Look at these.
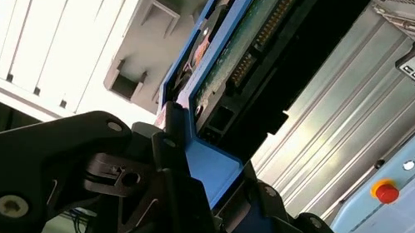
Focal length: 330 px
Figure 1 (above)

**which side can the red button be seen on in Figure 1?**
right

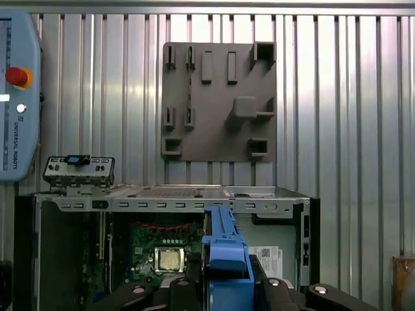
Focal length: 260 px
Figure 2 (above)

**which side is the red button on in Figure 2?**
left

